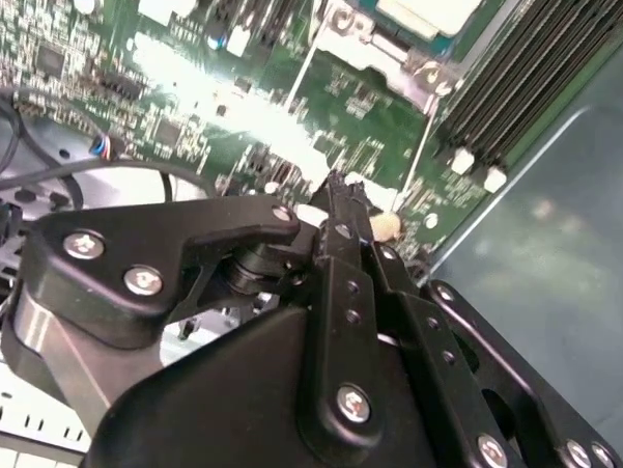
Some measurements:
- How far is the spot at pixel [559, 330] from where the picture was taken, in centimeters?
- About 26.1 centimeters from the camera.
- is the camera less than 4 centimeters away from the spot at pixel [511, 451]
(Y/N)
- N
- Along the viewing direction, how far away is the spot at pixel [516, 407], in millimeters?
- It's roughly 94 millimeters from the lens.
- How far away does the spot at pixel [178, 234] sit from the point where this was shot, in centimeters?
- 8.4 centimeters or so.
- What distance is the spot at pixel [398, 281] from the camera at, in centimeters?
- I'd say 11.5 centimeters.
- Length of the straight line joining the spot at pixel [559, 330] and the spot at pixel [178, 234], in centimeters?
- Straight line: 26.3 centimeters.
